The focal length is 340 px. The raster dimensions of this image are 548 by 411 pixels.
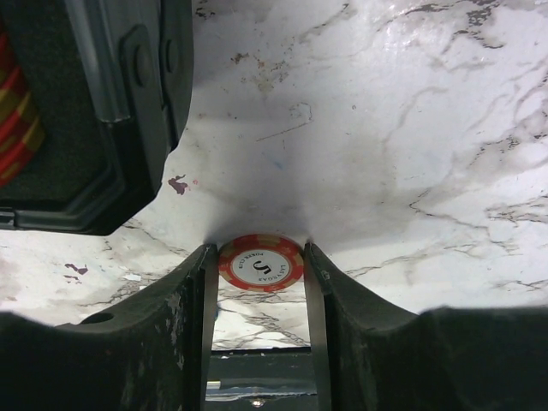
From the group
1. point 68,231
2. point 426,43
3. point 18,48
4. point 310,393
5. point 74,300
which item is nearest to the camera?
point 18,48

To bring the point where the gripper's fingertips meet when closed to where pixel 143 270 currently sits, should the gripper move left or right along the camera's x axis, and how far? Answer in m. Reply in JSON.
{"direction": "left", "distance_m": 0.058}

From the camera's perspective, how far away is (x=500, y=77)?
97 mm

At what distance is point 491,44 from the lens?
0.296 ft

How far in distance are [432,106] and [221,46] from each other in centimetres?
6.6

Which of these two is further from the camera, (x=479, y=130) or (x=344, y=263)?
(x=344, y=263)

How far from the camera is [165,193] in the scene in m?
0.128

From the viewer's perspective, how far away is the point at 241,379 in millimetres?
259

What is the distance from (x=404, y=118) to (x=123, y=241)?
123mm

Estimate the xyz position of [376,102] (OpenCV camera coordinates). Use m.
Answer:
(0.030, -0.032, 0.102)

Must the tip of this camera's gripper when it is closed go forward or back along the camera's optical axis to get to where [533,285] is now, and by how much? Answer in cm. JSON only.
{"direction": "forward", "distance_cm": 2.0}

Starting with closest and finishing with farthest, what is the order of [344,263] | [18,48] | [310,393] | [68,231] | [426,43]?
1. [18,48]
2. [68,231]
3. [426,43]
4. [344,263]
5. [310,393]

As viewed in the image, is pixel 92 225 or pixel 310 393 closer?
pixel 92 225

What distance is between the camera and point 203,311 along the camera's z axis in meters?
0.105

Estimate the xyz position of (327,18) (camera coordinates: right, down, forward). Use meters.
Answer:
(0.013, -0.049, 0.086)

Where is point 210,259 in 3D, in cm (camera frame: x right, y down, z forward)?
(-2.4, 1.9, 12.0)

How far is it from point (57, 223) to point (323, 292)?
0.063 metres

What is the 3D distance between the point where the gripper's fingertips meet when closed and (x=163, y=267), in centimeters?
5.0

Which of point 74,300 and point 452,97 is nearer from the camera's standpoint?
point 452,97

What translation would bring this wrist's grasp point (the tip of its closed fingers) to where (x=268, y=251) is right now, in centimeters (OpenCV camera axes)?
(0.2, -0.1, -0.4)

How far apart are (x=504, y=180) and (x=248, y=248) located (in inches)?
4.03

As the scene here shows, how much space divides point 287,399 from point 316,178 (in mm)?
229

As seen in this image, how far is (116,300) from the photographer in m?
0.180

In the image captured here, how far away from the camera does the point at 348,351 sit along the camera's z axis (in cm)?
5.2

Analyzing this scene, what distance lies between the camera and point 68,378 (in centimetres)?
4.3

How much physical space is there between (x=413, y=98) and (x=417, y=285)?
0.104 meters

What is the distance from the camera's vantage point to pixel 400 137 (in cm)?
11.1
